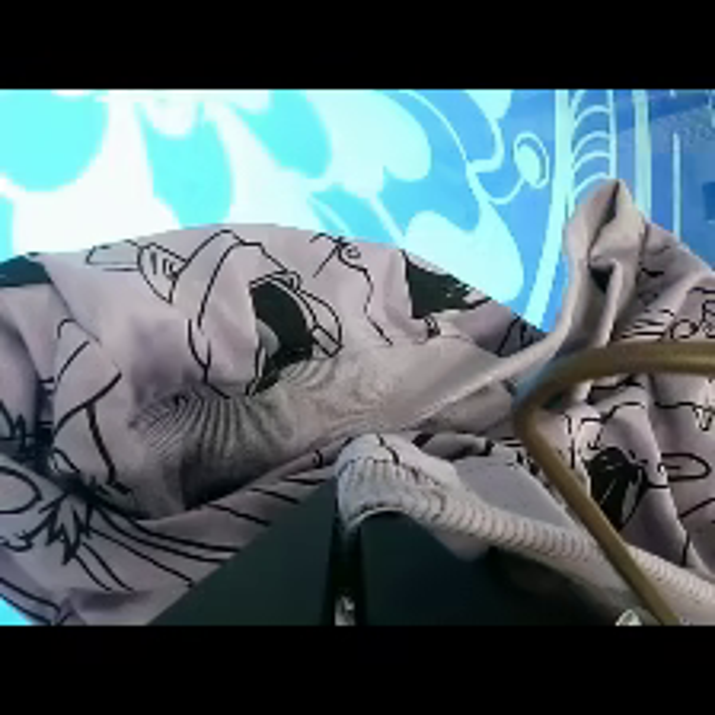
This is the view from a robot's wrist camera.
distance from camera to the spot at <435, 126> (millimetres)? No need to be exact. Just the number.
438

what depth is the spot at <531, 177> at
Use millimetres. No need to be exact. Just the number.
493

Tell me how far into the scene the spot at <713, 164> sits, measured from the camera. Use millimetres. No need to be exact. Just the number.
640

